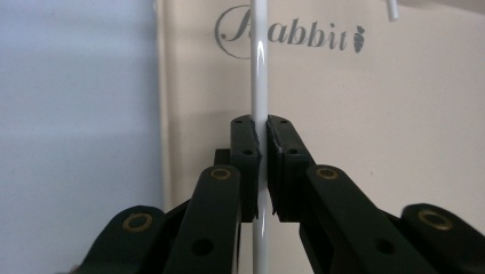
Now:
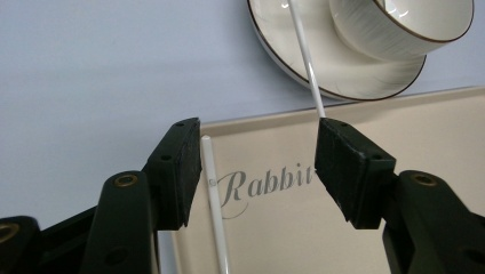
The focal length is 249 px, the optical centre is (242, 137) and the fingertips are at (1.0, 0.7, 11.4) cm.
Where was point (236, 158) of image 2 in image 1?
out of view
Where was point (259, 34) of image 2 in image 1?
out of view
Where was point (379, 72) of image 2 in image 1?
out of view
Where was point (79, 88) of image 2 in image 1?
out of view
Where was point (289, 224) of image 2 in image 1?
[314, 89]
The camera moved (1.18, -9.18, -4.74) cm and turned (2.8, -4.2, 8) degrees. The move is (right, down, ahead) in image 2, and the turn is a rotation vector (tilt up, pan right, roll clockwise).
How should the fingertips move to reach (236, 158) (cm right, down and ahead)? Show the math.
Match in image 1: out of view, so can't triangulate
Depth by eye: about 18.7 cm
Right of the camera = (x - centre x) * depth / focal length = (236 - 242) * 18.7 / 249 = -0.5 cm
Down from the camera = (y - centre y) * depth / focal length = (158 - 137) * 18.7 / 249 = 1.6 cm
From the fingertips = (right, down, depth) - fingertips = (-0.5, 1.6, 18.7) - (1.0, 0.7, 11.4) = (-1.5, 0.9, 7.3) cm
If I closed now, would that point be between the fingertips? no
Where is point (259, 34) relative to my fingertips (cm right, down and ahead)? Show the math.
Match in image 1: out of view, so can't triangulate
Depth by eye: about 19.1 cm
Right of the camera = (x - centre x) * depth / focal length = (259 - 242) * 19.1 / 249 = 1.3 cm
Down from the camera = (y - centre y) * depth / focal length = (34 - 137) * 19.1 / 249 = -7.9 cm
From the fingertips = (right, down, depth) - fingertips = (1.3, -7.9, 19.1) - (1.0, 0.7, 11.4) = (0.3, -8.6, 7.7) cm
If I closed now, would that point be between the fingertips? no
